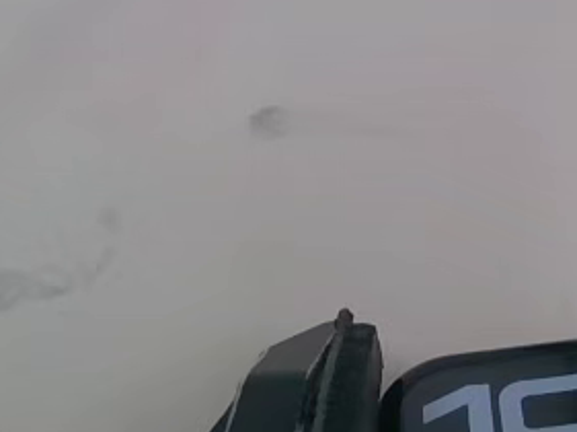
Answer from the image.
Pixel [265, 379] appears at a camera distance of 8.1 cm.
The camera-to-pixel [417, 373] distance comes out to 9.6 cm.
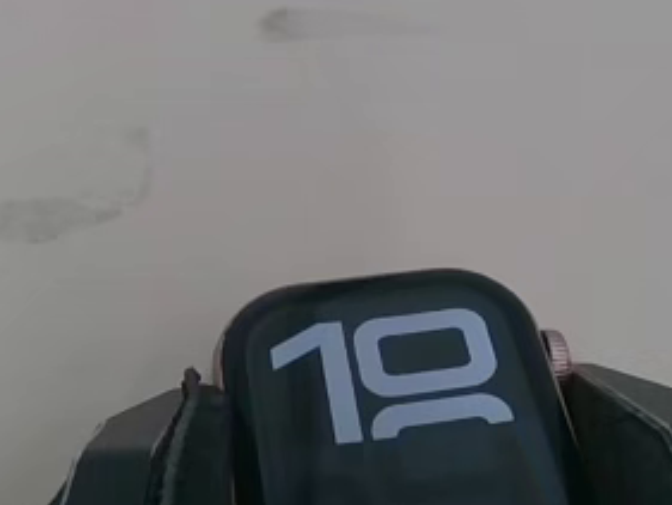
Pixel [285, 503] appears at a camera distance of 8.9 cm.
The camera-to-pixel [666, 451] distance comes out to 7.4 cm.
